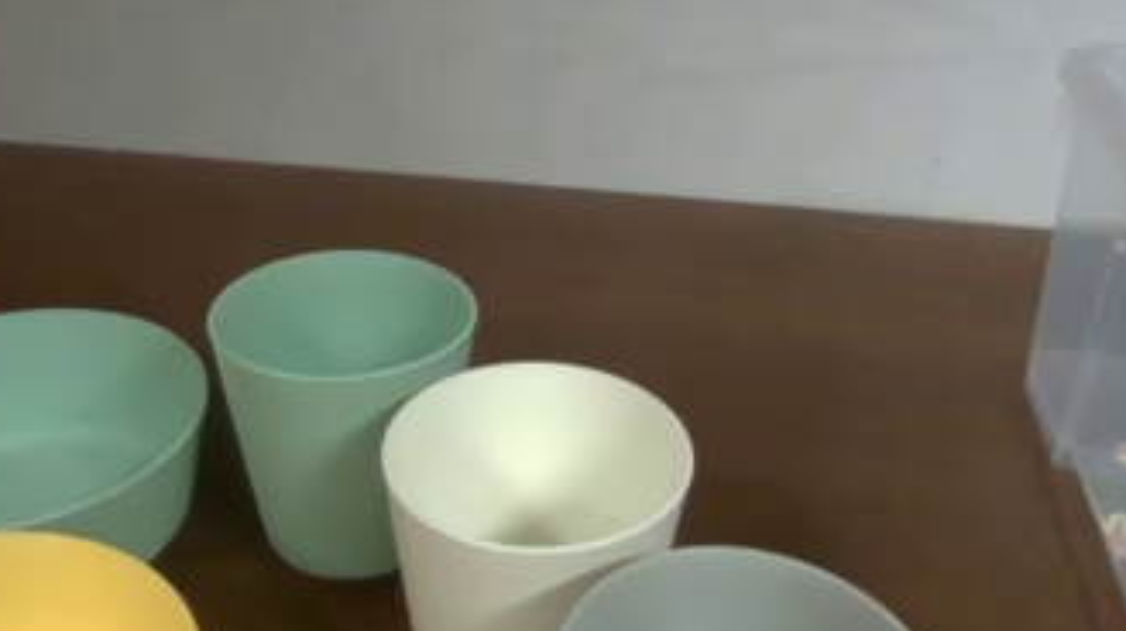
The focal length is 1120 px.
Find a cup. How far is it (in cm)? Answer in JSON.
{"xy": [338, 330], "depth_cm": 37.2}
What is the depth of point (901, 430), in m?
0.44
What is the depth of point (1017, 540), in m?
0.38
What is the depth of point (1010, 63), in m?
0.57
